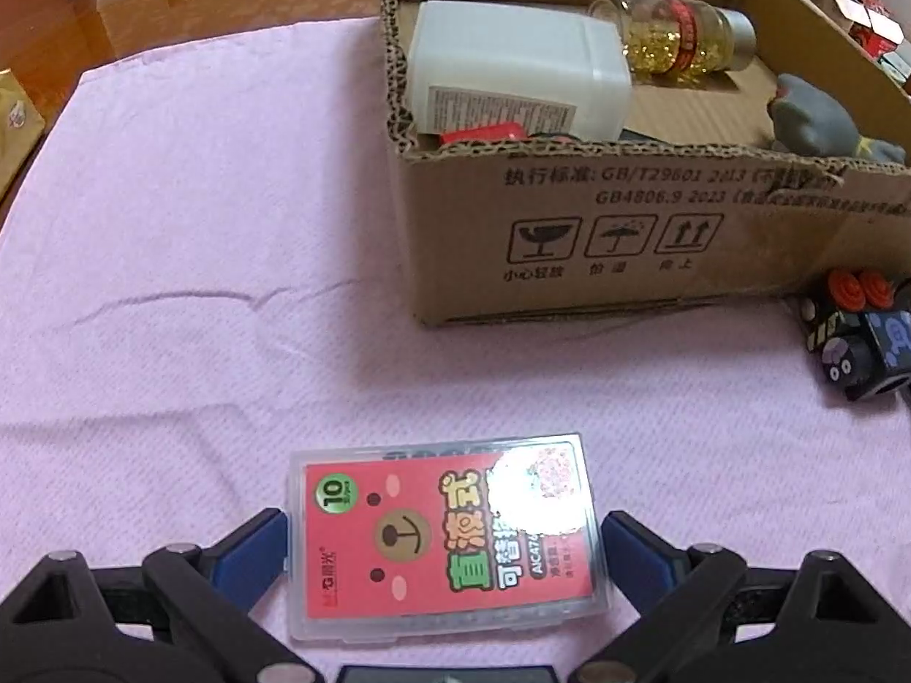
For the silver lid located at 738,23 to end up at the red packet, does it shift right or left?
Left.
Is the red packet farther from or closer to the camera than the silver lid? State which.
Closer.
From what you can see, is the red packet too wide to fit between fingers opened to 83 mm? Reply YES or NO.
NO.
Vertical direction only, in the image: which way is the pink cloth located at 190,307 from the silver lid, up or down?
Down.
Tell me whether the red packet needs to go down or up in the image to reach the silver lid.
Up.
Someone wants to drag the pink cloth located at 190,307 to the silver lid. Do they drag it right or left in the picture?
Right.
